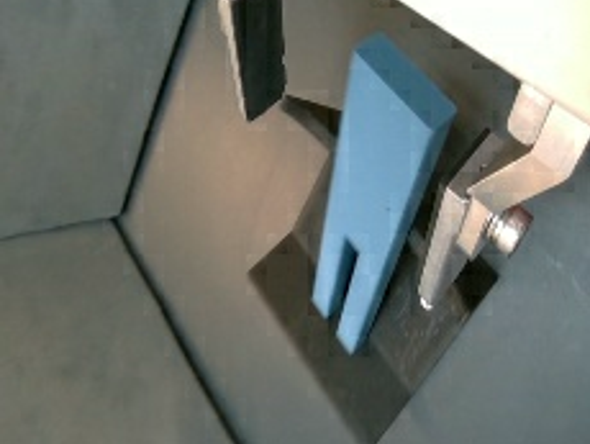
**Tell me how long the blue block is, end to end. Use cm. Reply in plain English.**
close to 13.5 cm

